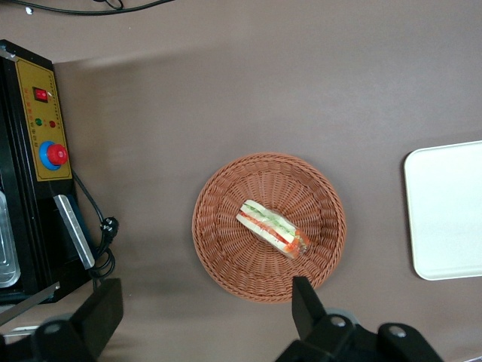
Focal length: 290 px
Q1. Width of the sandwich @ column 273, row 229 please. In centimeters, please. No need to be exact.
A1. 5 cm

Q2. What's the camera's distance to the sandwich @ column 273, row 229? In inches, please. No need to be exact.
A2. 20 in

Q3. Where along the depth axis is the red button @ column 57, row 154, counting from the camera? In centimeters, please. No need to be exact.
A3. 58 cm

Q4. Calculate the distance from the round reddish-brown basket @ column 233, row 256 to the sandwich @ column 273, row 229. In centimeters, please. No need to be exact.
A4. 15 cm

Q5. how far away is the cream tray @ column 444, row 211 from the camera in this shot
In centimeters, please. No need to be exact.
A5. 58 cm

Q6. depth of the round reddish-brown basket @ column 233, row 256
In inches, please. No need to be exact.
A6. 24 in

